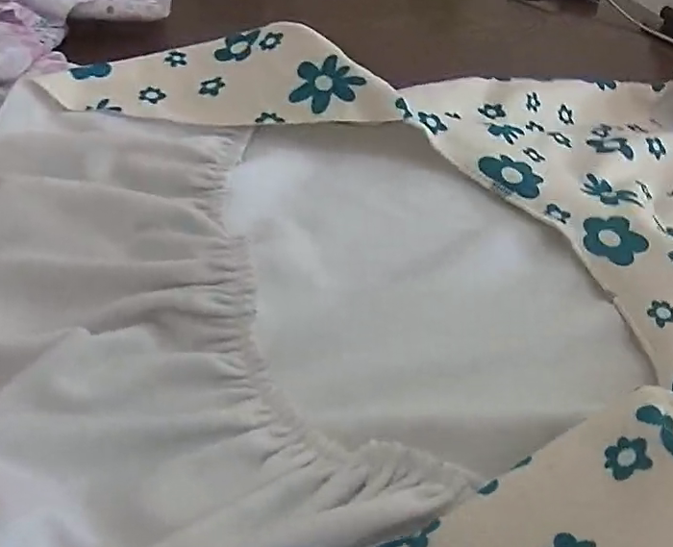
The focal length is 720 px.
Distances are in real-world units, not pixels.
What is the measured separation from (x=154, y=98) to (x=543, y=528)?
0.869 ft

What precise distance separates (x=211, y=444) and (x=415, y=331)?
0.283ft

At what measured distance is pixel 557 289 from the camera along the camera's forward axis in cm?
27.8

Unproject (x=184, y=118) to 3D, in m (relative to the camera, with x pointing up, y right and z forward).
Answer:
(0.074, -0.070, 0.325)

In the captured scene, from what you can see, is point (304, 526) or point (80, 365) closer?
point (304, 526)

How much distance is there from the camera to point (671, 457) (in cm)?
15.8

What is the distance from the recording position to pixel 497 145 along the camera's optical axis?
0.351m

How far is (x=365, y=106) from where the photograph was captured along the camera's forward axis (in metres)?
0.332

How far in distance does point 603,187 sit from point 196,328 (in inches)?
8.68

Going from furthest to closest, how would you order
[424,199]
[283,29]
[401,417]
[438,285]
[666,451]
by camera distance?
[283,29] > [424,199] > [438,285] > [401,417] > [666,451]

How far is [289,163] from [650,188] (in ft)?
0.632

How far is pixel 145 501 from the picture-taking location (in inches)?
6.99

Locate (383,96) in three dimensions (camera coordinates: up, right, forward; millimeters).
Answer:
(84, 22, 331)

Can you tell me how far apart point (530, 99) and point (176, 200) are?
223 millimetres

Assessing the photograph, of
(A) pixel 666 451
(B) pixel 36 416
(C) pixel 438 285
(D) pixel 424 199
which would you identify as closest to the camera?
(A) pixel 666 451

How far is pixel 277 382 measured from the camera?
0.221 m

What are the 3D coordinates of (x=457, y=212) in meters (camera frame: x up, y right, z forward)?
(0.027, 0.053, 0.312)

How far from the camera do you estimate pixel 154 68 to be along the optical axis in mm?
346

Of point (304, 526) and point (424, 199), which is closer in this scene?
point (304, 526)

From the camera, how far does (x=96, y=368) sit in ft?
0.685

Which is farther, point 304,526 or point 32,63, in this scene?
point 32,63

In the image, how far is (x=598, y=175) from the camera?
0.352m

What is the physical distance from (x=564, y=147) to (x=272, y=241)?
0.186m
